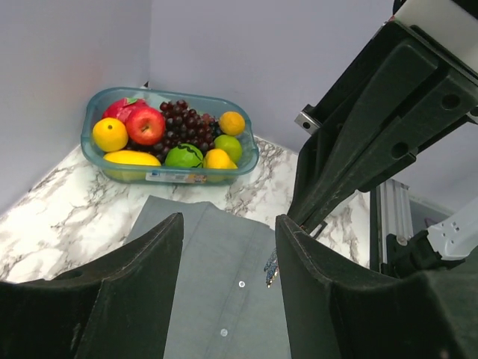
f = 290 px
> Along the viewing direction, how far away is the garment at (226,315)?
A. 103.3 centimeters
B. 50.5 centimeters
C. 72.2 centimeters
B.
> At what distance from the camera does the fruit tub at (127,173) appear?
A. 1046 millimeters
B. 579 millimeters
B.
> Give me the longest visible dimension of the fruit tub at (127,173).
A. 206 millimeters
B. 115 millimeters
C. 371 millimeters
C.
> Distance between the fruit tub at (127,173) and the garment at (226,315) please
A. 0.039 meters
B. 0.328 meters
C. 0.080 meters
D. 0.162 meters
B.
